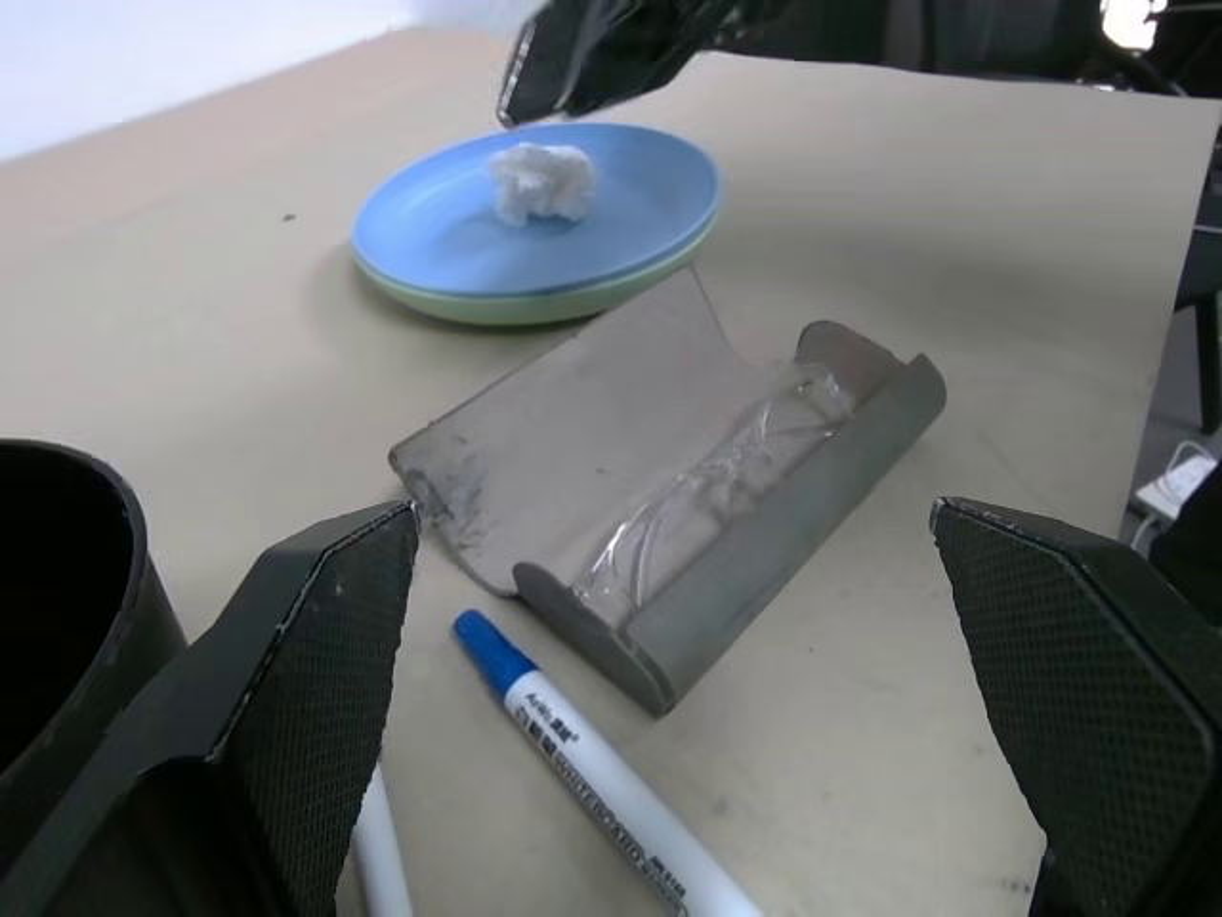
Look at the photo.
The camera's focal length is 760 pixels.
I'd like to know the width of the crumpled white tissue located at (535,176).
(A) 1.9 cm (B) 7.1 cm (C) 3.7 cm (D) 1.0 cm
(C) 3.7 cm
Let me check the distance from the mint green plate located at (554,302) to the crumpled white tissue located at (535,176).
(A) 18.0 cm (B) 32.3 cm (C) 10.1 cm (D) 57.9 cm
(C) 10.1 cm
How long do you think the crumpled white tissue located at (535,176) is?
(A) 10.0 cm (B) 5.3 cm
(B) 5.3 cm
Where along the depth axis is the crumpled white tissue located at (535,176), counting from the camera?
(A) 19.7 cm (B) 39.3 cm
(B) 39.3 cm
